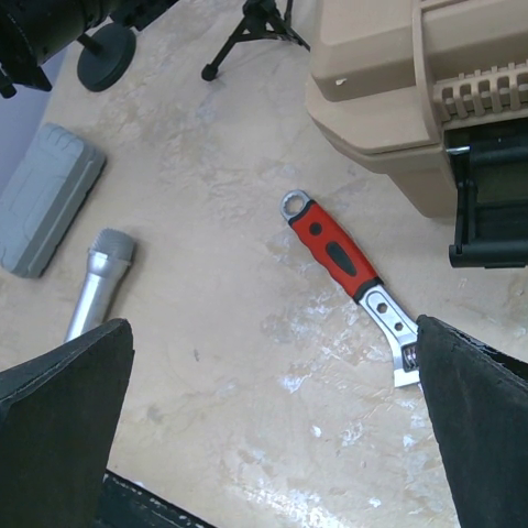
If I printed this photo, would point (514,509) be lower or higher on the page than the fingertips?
Point (514,509) is lower in the photo.
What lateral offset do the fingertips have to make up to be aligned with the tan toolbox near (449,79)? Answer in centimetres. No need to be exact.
About 8 cm right, I think.
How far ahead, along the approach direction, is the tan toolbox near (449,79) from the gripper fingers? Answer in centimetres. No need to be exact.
That'd be 13 cm.
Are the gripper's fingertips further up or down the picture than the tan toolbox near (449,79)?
The gripper's fingertips are further down in the picture.
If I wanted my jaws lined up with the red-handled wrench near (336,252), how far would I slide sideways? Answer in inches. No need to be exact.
Estimate: 2 in right.
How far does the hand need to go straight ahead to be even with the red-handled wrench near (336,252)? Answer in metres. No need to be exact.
Around 0.22 m forward.
